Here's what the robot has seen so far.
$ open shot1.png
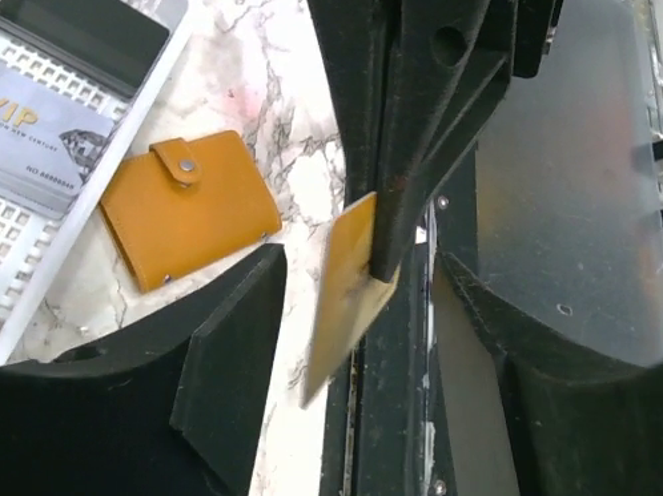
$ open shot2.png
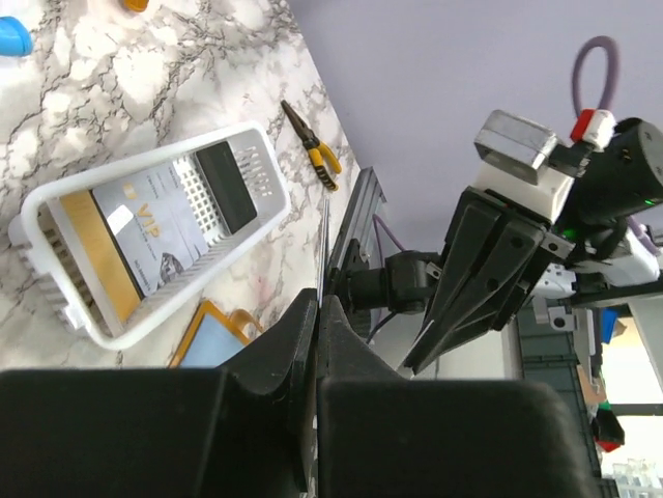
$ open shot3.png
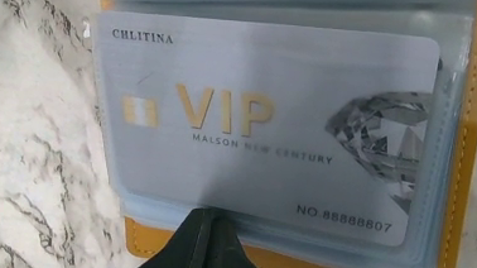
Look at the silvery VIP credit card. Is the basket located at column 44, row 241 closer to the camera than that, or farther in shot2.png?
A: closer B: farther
A
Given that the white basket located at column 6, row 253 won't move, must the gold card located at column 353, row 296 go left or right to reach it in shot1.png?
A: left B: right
A
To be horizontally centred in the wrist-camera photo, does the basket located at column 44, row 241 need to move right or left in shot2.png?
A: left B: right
B
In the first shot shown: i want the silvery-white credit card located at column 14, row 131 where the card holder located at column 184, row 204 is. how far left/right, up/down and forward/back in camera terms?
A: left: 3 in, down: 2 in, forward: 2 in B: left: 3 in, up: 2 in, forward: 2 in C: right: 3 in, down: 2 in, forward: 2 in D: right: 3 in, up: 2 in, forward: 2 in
C
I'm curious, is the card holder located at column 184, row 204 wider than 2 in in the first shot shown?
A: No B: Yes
B
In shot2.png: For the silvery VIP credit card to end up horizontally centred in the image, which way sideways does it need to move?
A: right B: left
A
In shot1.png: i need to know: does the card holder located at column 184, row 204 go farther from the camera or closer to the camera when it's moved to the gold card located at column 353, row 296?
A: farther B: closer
B
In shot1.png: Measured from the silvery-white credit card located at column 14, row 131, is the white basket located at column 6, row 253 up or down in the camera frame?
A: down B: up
A
